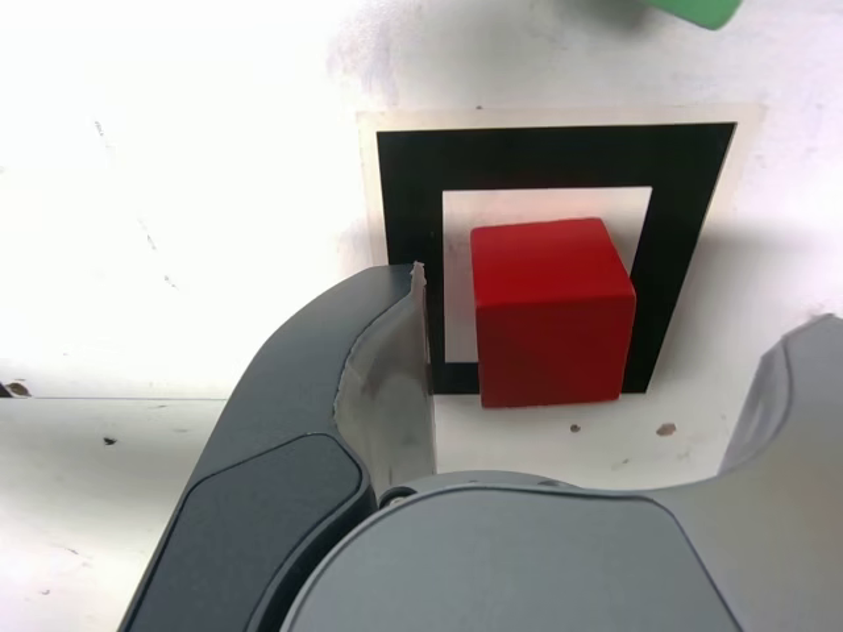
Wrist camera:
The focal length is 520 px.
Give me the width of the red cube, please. The width across the red cube works out to 4.0 cm.
